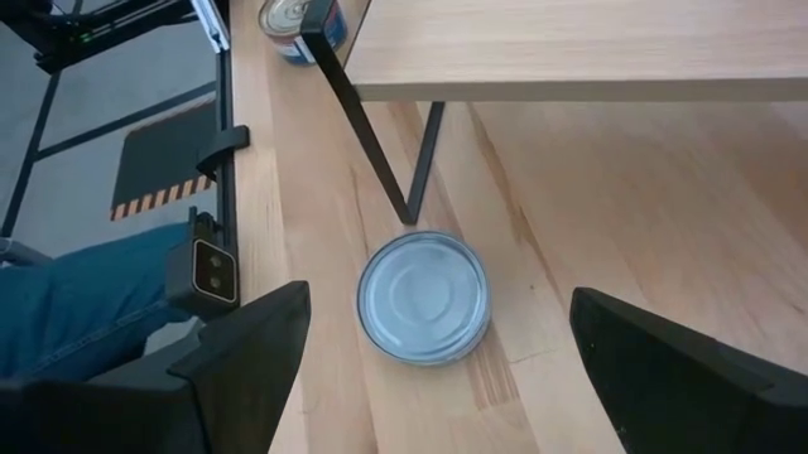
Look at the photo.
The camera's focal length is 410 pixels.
**How far does the arm still need to advance before the fingertips are even with the blue-topped tin at (423,299)?**
12.8cm

**up or down, tool frame, gripper line to the blue-topped tin at (423,299), how far**
7.5cm down

